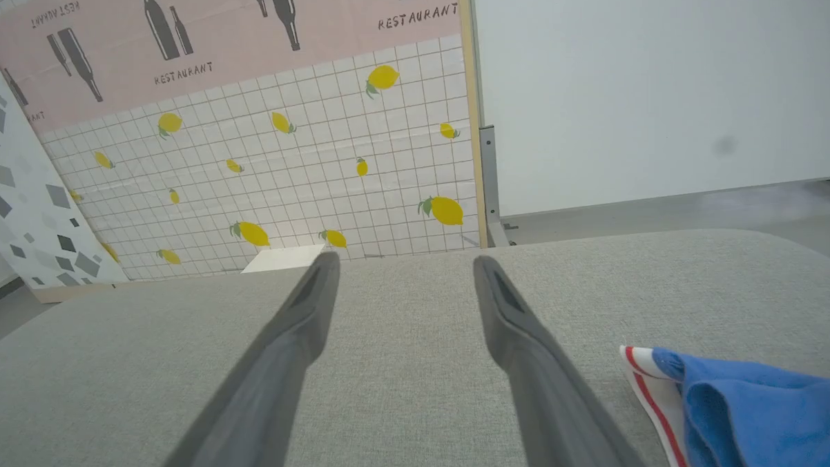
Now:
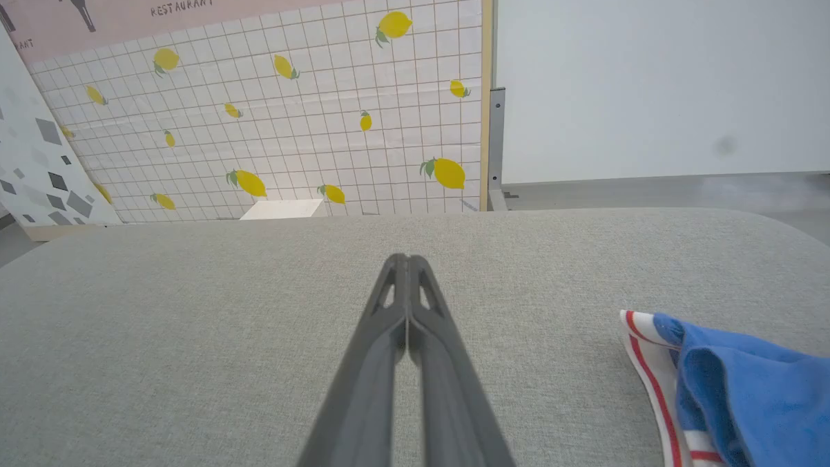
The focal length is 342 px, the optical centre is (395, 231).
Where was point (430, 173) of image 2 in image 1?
[428, 211]
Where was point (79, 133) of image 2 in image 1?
[87, 196]
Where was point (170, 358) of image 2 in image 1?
[171, 423]
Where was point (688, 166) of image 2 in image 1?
[683, 185]
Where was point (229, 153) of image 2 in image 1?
[232, 206]
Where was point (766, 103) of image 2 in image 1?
[751, 119]
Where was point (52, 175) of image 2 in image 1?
[60, 238]
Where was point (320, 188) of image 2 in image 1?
[321, 233]
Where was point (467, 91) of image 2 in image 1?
[457, 132]
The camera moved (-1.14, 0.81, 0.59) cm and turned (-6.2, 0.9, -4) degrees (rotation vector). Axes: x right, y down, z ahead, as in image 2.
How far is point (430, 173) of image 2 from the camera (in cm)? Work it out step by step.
In image 1: (428, 211)
Lens distortion: small
Without the rotation = (428, 211) rotated by (6.2, -0.9, 4) degrees = (426, 176)
Parallax in x = 426 − 430 = -4 px, too small to triangulate
Estimated depth ≈ 92.8 cm
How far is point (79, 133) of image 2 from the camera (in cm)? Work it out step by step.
In image 1: (87, 196)
Lens distortion: too large to triangulate
Estimated depth ≈ 102.4 cm
